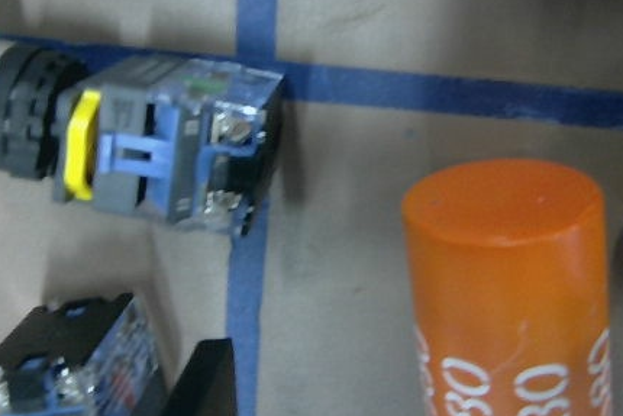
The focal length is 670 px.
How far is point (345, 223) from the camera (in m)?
0.18
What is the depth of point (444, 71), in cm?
17.1
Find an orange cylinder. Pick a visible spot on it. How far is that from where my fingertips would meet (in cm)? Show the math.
Where the fingertips would meet: pixel (434, 351), depth ≈ 16.0 cm
Orange cylinder: pixel (504, 234), depth ≈ 13.9 cm
Ahead = object depth - fingertip depth = 13.9 - 16.0 = -2.1 cm
Right of the fingertips ≈ 1.3 cm
Down from the fingertips ≈ -3.2 cm
Distance = √(ahead² + right² + down²) = √((-2.1)² + 1.3² + (-3.2)²) = 4.0 cm
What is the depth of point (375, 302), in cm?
19.0
